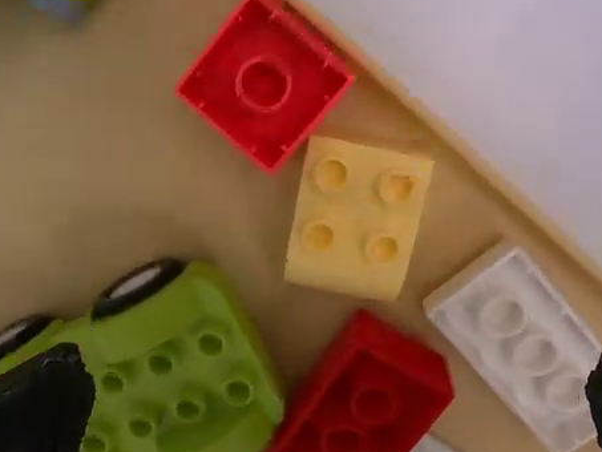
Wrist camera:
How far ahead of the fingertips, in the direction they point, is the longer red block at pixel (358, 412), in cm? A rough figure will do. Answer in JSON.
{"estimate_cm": 3}
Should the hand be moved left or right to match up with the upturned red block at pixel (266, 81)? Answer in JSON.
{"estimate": "left"}
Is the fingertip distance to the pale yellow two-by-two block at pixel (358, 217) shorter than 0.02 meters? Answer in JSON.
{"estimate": false}
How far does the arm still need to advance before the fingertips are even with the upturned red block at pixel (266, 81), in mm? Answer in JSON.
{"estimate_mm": 53}
